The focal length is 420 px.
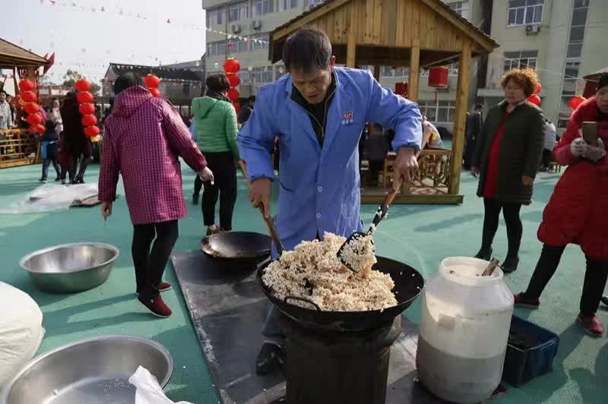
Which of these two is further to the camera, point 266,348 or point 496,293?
point 266,348

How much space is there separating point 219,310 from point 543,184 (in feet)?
28.1

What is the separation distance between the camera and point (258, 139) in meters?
2.24

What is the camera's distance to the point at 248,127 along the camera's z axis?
2262mm

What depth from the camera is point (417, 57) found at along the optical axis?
6801mm

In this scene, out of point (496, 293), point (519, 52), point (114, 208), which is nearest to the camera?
point (496, 293)

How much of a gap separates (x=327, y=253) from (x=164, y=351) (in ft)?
3.53

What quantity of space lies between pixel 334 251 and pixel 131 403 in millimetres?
1507

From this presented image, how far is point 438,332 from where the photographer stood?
7.30ft

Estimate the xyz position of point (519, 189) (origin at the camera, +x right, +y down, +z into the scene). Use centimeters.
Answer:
(203, -12, 392)

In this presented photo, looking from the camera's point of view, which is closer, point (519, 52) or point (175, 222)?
point (175, 222)

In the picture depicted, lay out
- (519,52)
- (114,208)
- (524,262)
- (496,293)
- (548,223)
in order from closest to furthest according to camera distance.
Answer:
1. (496,293)
2. (548,223)
3. (524,262)
4. (114,208)
5. (519,52)

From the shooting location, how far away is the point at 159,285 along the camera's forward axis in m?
3.34

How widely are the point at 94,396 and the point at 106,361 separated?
0.19m

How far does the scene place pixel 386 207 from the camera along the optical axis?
1.93 meters

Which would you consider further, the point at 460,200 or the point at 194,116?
the point at 460,200

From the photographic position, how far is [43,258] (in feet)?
12.5

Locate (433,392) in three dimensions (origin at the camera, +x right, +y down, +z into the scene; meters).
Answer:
(0.72, 1.06, 2.31)

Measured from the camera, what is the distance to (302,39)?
71.9 inches

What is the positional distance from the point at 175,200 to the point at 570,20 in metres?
25.5

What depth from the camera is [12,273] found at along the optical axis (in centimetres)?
398

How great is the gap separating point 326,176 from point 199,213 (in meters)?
4.45

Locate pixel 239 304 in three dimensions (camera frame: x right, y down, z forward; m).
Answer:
(-0.53, 0.83, 3.38)
